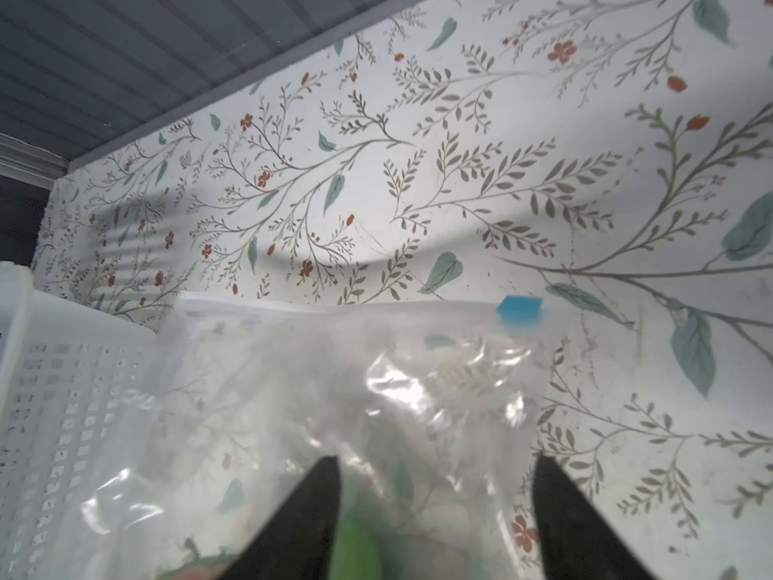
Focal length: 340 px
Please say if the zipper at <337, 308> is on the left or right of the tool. left
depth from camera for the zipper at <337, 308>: 9.5 in
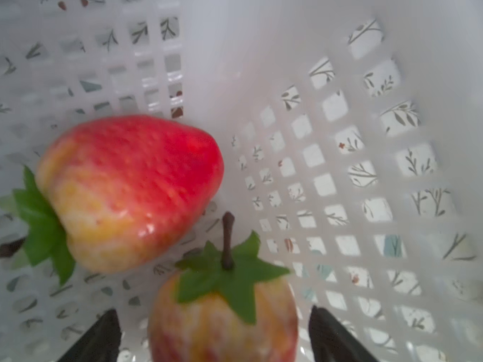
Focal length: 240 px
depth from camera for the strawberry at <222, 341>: 2.9 in
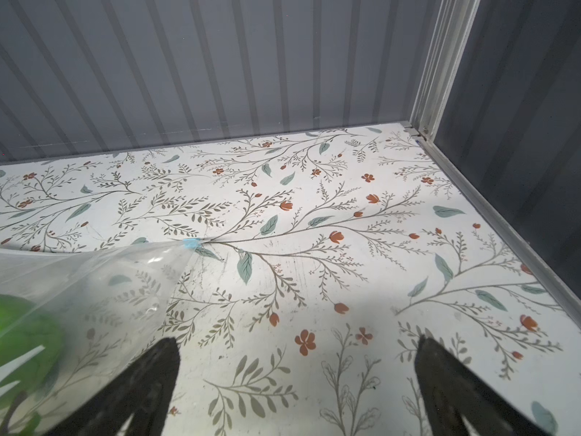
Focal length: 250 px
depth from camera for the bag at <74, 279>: 9.6 in
